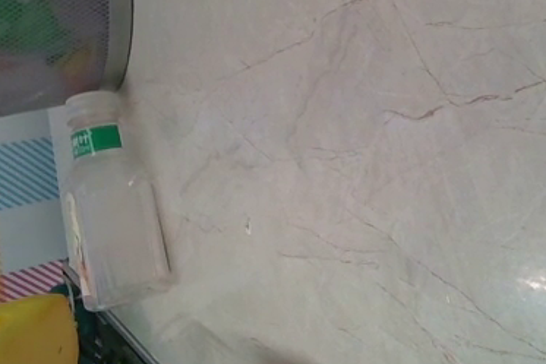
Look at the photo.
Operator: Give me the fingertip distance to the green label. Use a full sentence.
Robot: The gap from the gripper tips to the green label is around 375 millimetres.
